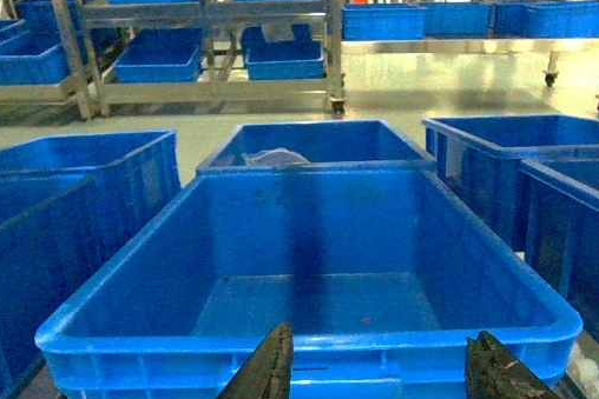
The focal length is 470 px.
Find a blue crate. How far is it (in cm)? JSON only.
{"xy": [314, 340], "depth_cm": 27.3}
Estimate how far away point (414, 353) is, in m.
0.27
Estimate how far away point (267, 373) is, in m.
0.08
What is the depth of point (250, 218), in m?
0.69
